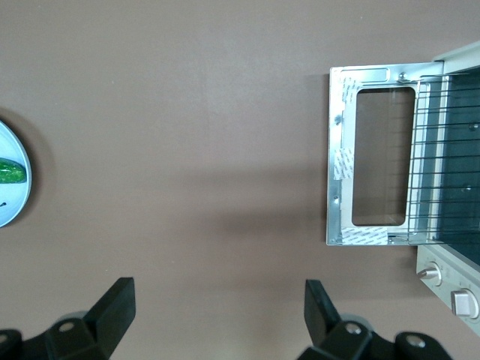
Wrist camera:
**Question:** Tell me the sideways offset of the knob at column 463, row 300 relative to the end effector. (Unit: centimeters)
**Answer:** Should be 29.4 centimeters right.

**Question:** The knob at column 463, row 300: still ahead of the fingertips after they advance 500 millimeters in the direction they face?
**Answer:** no

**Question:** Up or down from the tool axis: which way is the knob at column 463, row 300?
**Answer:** Go down.

